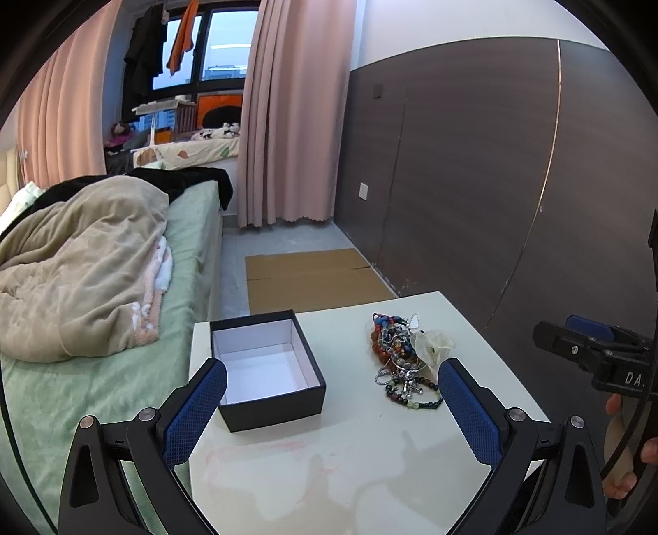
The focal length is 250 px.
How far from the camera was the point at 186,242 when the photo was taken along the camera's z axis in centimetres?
56.8

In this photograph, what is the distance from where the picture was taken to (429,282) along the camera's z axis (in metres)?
0.98

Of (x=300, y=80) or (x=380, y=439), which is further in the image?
(x=300, y=80)

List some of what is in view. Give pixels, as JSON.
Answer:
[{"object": "bed", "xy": [103, 288]}]

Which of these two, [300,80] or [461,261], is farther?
[300,80]

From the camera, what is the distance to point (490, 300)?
2.277ft

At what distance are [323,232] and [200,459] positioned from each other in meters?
1.66

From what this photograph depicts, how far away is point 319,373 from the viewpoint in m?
0.24

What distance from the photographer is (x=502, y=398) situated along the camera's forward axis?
0.878 feet

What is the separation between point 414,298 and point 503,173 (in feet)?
1.72

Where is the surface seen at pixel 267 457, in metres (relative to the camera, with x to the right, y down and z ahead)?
(-0.062, 0.169, 0.204)

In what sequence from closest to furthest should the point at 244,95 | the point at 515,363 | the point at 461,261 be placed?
the point at 515,363, the point at 461,261, the point at 244,95

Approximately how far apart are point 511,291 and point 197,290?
822mm

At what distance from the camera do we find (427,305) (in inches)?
16.93

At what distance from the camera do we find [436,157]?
0.82 meters

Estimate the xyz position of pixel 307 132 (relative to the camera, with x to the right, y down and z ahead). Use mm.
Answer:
(-148, -980, 1403)

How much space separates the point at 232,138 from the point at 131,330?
1522 millimetres

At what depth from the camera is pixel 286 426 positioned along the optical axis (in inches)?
9.30
